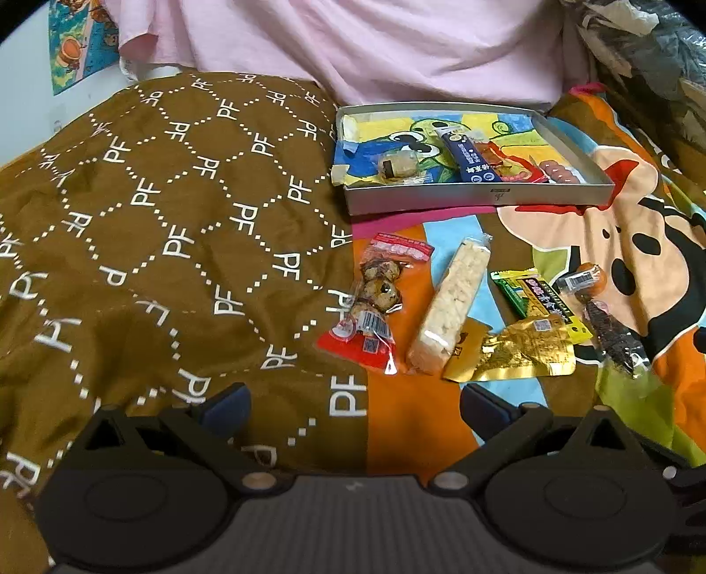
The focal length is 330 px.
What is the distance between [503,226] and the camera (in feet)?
1.05

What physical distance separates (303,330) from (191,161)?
0.21 meters

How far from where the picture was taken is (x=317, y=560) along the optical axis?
0.04m

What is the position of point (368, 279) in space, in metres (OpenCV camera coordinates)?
(0.010, -0.022, 0.264)

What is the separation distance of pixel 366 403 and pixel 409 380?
1.84 inches

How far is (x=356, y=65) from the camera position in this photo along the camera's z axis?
428mm

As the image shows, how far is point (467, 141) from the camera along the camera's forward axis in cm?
35.9

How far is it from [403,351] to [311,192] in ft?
0.68

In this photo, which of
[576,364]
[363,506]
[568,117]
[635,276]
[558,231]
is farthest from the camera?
[568,117]

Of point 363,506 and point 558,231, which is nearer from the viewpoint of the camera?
point 363,506

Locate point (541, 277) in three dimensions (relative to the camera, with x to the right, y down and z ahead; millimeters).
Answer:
(187, -29, 291)

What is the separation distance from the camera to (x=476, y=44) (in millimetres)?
413

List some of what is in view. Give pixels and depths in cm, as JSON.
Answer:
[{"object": "yellow-green packet", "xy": [536, 305], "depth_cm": 25.7}, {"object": "gold foil pouch", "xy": [516, 353], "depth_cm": 22.0}, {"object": "pale nougat bar", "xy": [448, 309], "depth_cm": 22.9}, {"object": "shallow tray", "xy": [486, 201], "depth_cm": 32.3}, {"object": "blue stick pack", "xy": [468, 159], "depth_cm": 33.6}]

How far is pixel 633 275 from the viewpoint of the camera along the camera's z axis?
0.26 m

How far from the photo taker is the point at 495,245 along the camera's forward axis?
1.012ft

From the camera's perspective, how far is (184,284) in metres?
0.24

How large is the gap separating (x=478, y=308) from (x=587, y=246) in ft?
0.60
